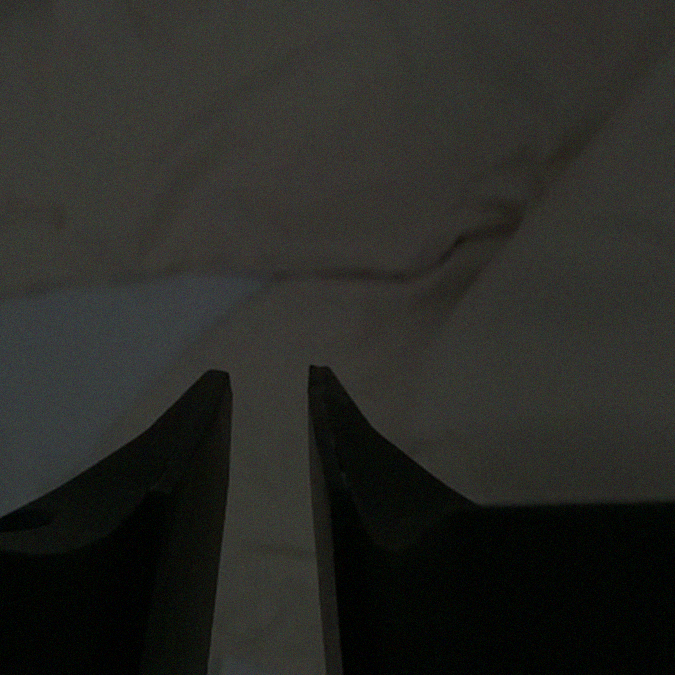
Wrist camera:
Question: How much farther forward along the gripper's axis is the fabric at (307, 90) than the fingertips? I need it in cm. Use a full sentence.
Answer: Only counting the approach direction, the fabric at (307, 90) is forward of the fingertip plane by 23 centimeters.

